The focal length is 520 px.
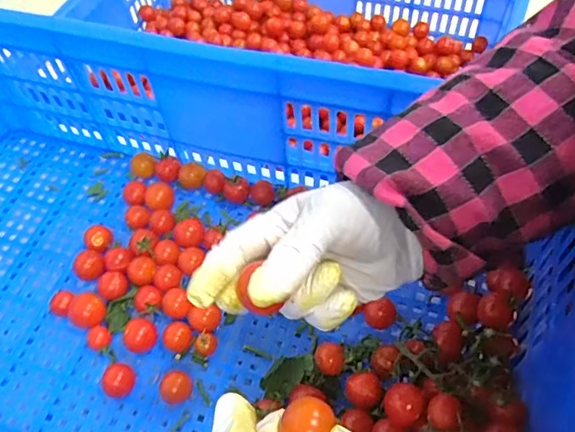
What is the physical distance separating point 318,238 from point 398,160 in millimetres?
57

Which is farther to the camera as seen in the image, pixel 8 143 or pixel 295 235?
pixel 8 143

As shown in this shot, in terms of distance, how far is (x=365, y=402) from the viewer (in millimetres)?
387

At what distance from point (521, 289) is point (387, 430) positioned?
155 millimetres

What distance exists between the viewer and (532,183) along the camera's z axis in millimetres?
256

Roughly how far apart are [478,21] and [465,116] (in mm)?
581

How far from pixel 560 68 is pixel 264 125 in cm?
24.6

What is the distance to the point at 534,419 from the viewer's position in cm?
33.0

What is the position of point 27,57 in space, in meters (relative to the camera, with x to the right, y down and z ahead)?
(-0.243, -0.148, 0.483)

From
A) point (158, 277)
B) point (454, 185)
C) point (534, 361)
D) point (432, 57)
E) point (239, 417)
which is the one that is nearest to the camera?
point (239, 417)

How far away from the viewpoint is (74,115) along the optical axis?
21.12 inches

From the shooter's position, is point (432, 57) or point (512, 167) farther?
point (432, 57)

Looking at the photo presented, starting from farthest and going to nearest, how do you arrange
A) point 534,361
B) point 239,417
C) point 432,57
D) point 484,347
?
point 432,57
point 484,347
point 534,361
point 239,417

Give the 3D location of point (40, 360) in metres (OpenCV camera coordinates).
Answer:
(-0.215, 0.125, 0.448)

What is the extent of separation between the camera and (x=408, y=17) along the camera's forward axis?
0.798m

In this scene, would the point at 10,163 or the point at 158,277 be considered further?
the point at 10,163

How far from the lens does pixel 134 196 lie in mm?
517

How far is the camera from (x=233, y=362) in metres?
0.430

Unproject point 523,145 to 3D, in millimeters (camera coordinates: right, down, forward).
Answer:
(117, -35, 256)

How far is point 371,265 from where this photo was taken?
28.0 centimetres

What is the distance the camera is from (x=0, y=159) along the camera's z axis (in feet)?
1.878

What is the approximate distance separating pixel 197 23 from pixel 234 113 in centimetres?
45.0

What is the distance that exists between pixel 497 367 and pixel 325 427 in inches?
7.72
